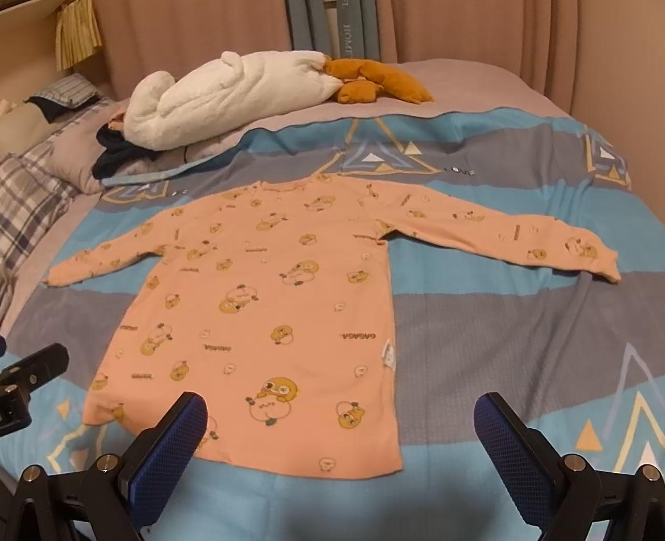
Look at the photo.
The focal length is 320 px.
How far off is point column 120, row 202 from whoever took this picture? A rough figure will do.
0.68 metres.
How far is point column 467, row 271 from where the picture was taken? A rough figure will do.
0.36 metres.
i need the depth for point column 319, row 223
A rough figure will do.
0.46 metres.
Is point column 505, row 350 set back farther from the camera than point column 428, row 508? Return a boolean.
True
